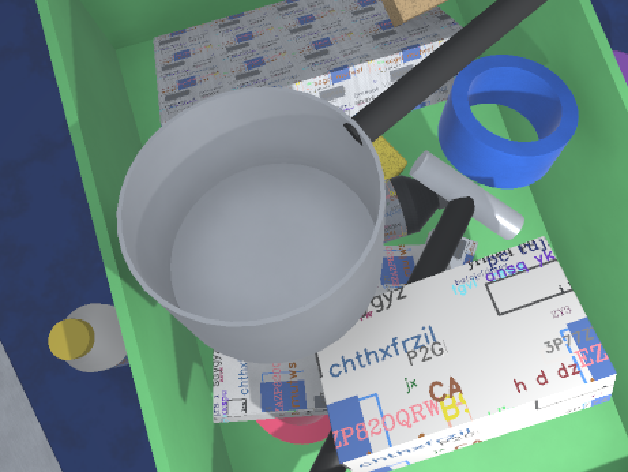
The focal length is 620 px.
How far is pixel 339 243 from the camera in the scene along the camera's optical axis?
466 millimetres

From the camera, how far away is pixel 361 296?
408mm

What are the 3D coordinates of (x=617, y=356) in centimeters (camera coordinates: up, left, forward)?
(-11.5, -29.0, 59.0)

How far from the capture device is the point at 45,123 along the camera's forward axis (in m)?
0.669

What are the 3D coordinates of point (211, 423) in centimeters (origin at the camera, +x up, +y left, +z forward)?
(-17.4, 9.5, 58.8)

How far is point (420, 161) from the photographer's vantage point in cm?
54.9

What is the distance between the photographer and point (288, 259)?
0.465 meters

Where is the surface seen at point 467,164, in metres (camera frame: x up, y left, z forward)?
(0.058, -0.125, 0.495)

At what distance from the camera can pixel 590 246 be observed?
0.570 m

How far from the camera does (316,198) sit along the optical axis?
485 millimetres

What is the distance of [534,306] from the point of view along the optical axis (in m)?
0.408

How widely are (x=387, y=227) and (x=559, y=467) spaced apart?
299 mm

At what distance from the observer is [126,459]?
2.045 ft
